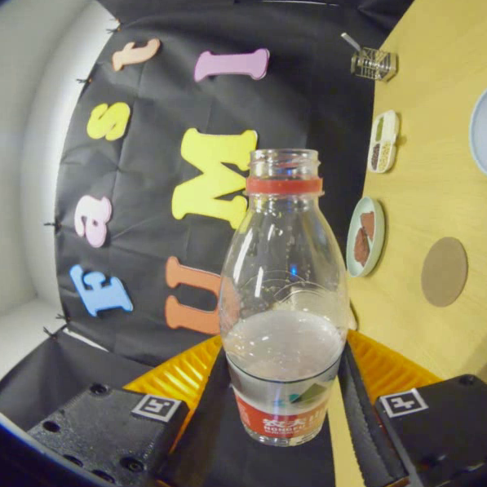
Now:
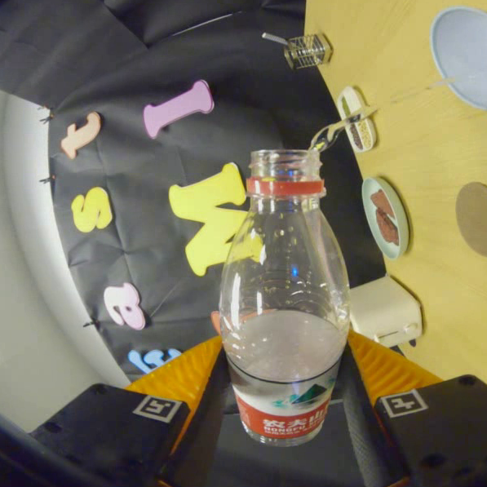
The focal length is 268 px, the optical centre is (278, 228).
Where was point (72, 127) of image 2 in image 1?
[130, 45]
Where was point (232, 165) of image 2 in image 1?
[253, 132]
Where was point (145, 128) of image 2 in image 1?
[194, 70]
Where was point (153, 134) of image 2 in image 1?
[198, 78]
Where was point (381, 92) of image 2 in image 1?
[417, 127]
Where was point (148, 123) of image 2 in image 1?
[199, 67]
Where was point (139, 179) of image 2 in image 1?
[165, 111]
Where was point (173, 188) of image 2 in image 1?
[191, 130]
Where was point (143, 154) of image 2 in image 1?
[180, 91]
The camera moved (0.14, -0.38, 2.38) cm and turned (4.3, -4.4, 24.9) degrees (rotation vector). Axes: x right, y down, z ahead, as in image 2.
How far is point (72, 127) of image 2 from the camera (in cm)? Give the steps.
Match in image 1: (130, 45)
Lens distortion: too large to triangulate
Depth ≈ 95.0 cm
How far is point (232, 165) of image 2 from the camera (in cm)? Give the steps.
Match in image 1: (253, 132)
Lens distortion: too large to triangulate
Depth ≈ 83.8 cm
